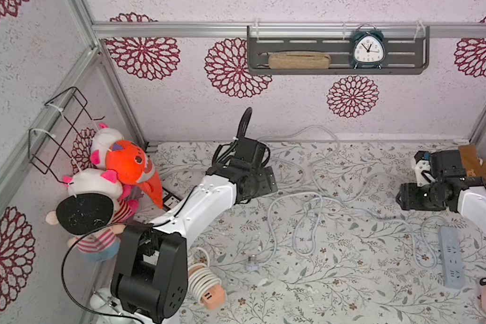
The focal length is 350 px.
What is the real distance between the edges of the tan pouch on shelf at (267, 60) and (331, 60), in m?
0.164
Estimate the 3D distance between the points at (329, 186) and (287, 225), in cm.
20.0
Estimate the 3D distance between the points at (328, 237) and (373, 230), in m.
0.135
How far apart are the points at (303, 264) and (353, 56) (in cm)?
56.8
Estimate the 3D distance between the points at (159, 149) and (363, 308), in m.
0.849
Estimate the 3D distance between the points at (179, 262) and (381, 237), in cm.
66.1
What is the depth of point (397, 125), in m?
1.245
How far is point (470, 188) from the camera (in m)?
0.654
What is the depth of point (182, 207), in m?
0.560
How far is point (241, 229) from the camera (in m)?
1.019
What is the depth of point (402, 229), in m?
1.017
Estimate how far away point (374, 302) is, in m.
0.884
